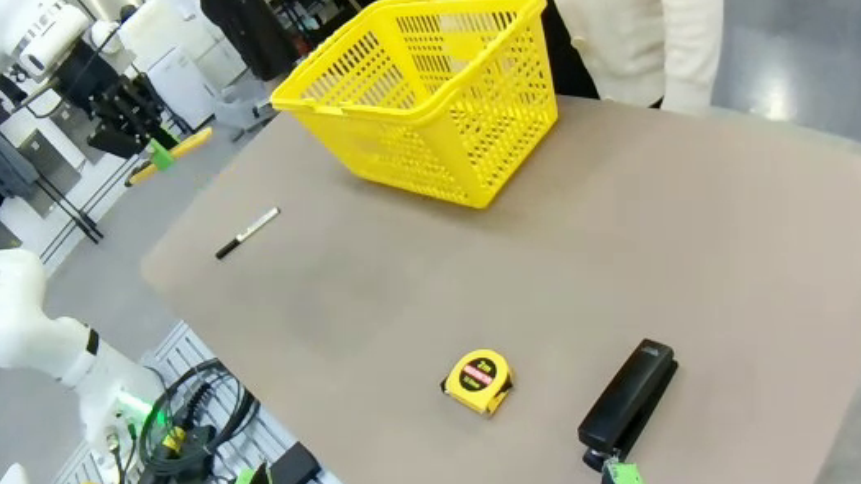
In camera coordinates, the stapler @ x=627, y=396 has a depth of 464 millimetres.
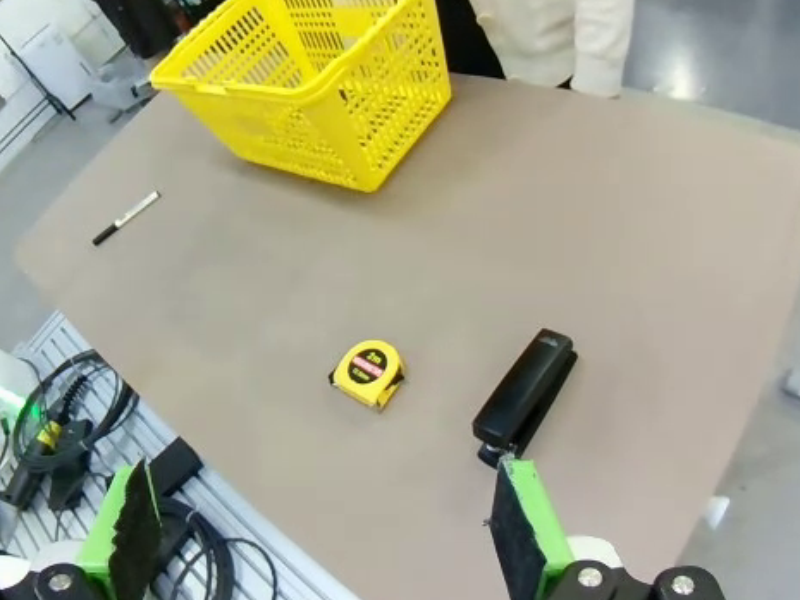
In camera coordinates, the stapler @ x=525, y=389 has a depth of 463 millimetres.
